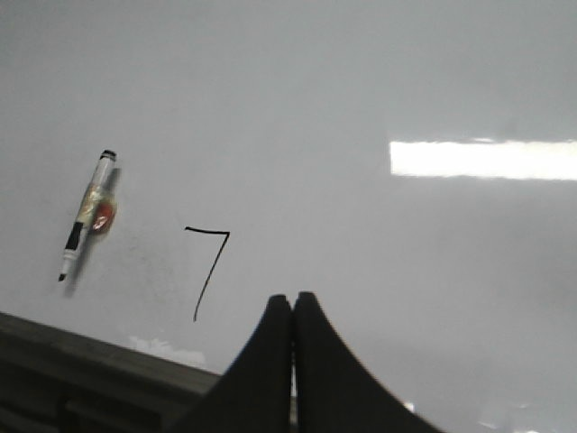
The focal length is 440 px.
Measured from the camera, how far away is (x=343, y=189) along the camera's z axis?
15.26 inches

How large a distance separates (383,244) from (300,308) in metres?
0.265

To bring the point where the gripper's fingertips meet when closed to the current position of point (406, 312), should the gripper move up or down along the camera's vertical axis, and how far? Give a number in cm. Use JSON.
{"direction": "down", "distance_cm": 4.7}

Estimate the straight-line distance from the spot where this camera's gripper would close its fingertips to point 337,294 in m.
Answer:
0.244

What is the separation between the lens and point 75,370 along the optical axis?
42.5 centimetres

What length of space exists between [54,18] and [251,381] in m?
0.710

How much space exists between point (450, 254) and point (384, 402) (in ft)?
0.953

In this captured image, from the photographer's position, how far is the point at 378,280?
1.143 feet

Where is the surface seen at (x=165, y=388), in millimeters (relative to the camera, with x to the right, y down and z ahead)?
(-106, 151, 371)

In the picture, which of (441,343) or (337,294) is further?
(337,294)

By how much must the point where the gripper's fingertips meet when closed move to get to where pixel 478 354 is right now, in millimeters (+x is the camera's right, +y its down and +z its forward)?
(128, 70, 190)

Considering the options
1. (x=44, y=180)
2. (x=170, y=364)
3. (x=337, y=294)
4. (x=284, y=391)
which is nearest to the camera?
(x=284, y=391)

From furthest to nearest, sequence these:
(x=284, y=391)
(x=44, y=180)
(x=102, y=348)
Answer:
(x=44, y=180)
(x=102, y=348)
(x=284, y=391)

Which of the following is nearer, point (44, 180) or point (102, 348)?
point (102, 348)

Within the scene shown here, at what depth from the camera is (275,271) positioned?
1.250 feet

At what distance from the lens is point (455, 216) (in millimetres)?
347

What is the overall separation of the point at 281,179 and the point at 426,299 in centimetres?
16.7

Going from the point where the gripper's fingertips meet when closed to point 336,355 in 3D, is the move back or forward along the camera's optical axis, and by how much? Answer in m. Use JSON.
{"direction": "back", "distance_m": 0.035}

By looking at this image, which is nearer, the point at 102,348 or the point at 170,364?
the point at 170,364

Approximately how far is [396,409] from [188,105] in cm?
46.2

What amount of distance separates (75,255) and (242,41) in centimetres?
28.5

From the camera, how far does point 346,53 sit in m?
0.438

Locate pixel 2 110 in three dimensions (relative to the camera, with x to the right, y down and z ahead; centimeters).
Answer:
(-38.6, -12.9, 59.2)

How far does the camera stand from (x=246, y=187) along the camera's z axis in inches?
16.65

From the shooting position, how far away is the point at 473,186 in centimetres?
35.1

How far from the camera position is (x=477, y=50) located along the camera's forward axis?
391 millimetres

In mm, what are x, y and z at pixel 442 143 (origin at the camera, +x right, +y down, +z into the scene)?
(126, -53, 373)
